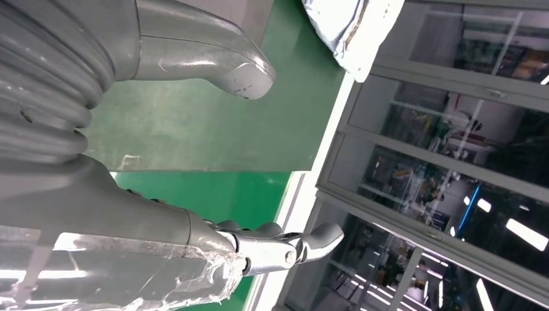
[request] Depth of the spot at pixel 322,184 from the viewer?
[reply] 2.02 m.
